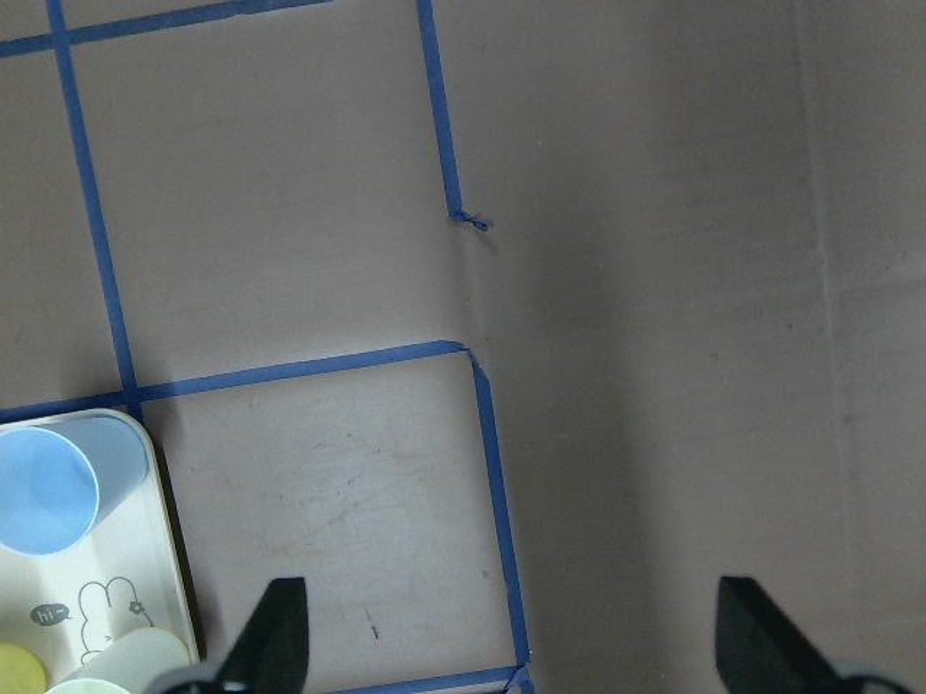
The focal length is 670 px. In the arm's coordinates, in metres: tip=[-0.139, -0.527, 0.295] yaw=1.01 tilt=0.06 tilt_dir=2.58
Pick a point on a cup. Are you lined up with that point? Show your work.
Cup: pixel (68, 470)
Where the gripper would land: (488, 411)
Gap right in the image ≈ -0.289 m
Gap up in the image ≈ -0.035 m
Image right, in the arm's axes = (cos(yaw), sin(yaw)) = (cos(1.01), sin(1.01)) = (0.532, 0.847)
Image up, in the arm's axes = (-sin(yaw), cos(yaw)) = (-0.847, 0.532)
Move = gap right × image right + gap up × image up = -0.289 × (0.532, 0.847) + (-0.035) × (-0.847, 0.532) = (-0.124, -0.263) m
New position = tip + move = (-0.139, -0.527) + (-0.124, -0.263) = (-0.263, -0.790) m
Length of the move = √((-0.124)² + (-0.263)²) = 0.291 m
Lined up (within 0.02 m)? 0.291 ≥ 0.02, so no
